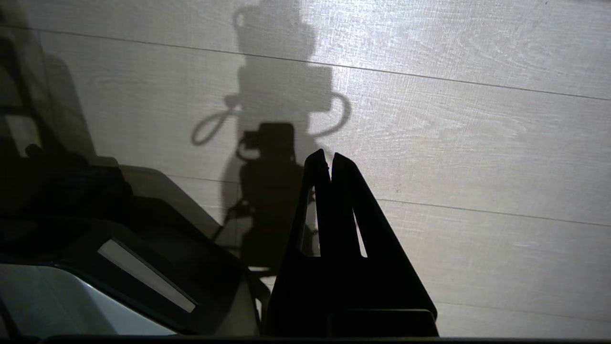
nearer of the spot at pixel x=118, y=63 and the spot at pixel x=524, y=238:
spot at pixel x=118, y=63
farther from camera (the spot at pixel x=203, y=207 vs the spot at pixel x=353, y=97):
spot at pixel x=203, y=207
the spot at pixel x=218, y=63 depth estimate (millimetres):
427
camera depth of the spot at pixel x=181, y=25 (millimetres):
410
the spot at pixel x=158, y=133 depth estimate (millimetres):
466
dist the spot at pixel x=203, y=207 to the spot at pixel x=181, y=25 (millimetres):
273
